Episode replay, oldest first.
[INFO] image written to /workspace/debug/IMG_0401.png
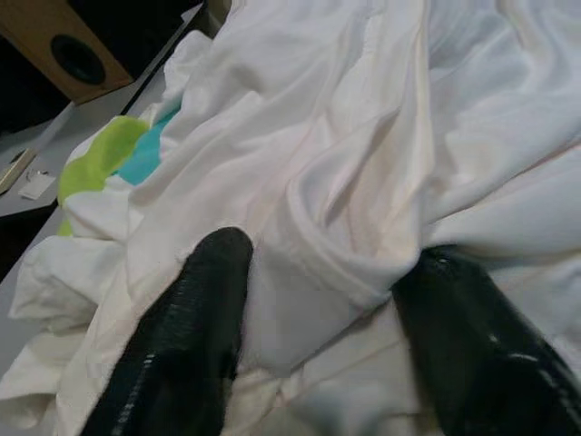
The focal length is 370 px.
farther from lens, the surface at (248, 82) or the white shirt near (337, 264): The surface at (248, 82).
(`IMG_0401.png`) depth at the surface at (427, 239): 8 centimetres.
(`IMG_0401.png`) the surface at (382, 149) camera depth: 10 centimetres.
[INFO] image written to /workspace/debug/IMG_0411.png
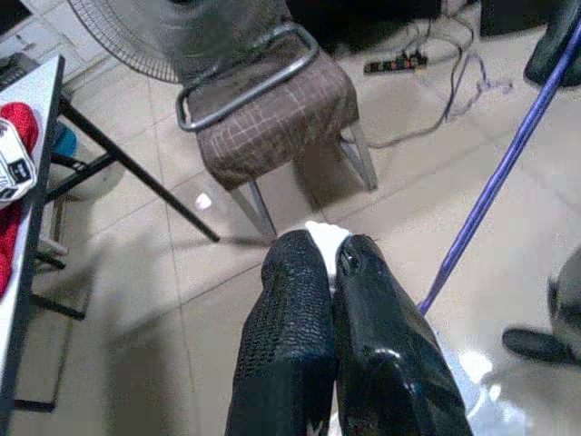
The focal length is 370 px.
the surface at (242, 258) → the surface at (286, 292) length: 116 centimetres.
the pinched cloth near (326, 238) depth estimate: 9 centimetres.
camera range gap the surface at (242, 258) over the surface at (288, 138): 31 centimetres.
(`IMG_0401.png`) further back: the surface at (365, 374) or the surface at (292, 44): The surface at (292, 44).
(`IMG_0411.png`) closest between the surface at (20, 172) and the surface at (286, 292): The surface at (286, 292).
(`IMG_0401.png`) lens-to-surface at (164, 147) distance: 19 centimetres.
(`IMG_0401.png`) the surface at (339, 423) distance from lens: 8 centimetres.
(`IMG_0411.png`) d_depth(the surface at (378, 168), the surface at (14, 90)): 43 centimetres.
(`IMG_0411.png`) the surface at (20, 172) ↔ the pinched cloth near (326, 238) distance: 60 centimetres.
